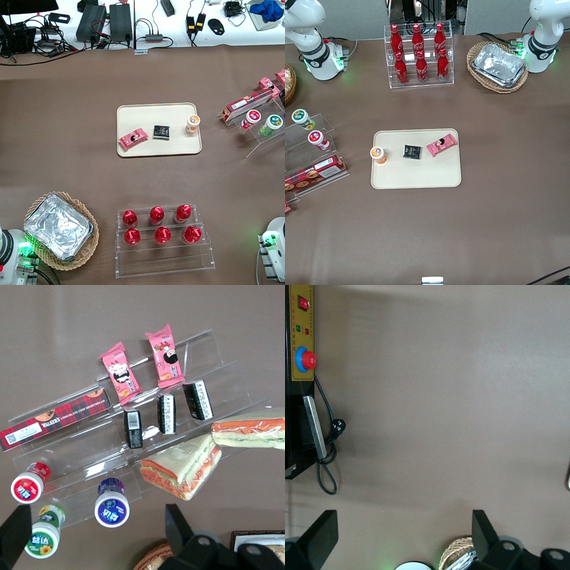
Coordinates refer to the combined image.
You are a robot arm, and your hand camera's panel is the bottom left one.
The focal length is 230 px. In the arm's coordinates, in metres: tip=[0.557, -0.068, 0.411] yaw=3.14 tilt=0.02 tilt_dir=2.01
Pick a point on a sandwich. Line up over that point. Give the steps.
Sandwich: pixel (260, 432)
Going straight down, the gripper lands at: (110, 425)
Gap right in the image ≈ 0.247 m
Gap up in the image ≈ 0.008 m, ignoring height (the point only appears below the landing spot because of the viewpoint)
Image right, in the arm's axes = (cos(yaw), sin(yaw)) = (cos(3.14), sin(3.14)) = (-1.000, 0.002)
Image up, in the arm's axes = (-sin(yaw), cos(yaw)) = (-0.002, -1.000)
Move = gap right × image right + gap up × image up = 0.247 × (-1.000, 0.002) + 0.008 × (-0.002, -1.000) = (-0.247, -0.008) m
New position = tip + move = (0.557, -0.068) + (-0.247, -0.008) = (0.310, -0.076) m
Distance to move = √((-0.247)² + (-0.008)²) = 0.247 m
Already lined up (within 0.02 m)? 0.247 ≥ 0.02, so no
